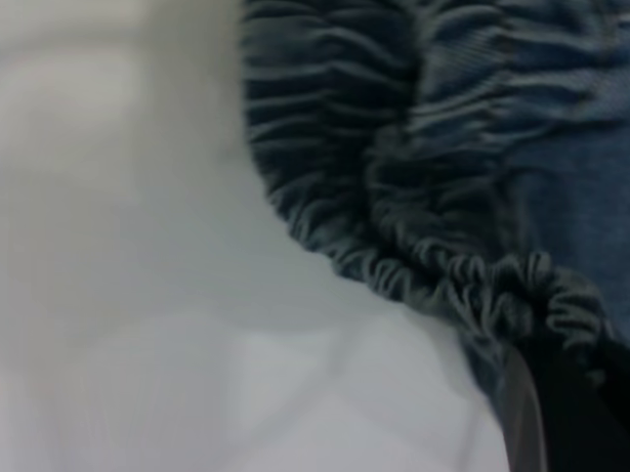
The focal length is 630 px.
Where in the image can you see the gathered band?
[399, 195]

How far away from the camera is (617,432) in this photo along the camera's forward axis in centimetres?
10.1

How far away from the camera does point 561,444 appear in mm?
88

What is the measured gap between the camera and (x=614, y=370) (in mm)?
110

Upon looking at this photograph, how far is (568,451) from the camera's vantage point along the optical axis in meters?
0.087
